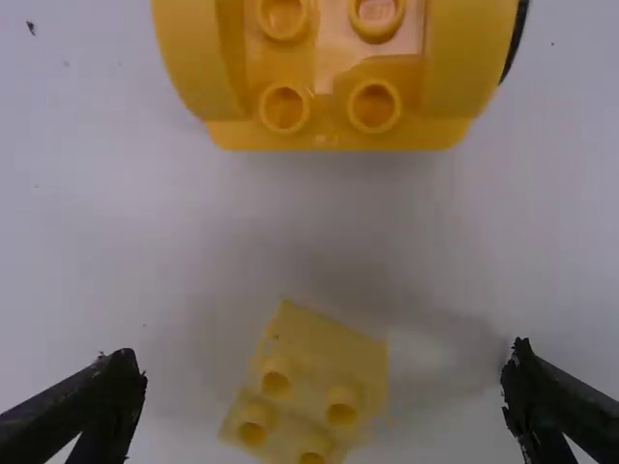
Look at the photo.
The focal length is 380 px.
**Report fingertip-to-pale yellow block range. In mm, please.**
The separation between the fingertips and the pale yellow block measures 6 mm.

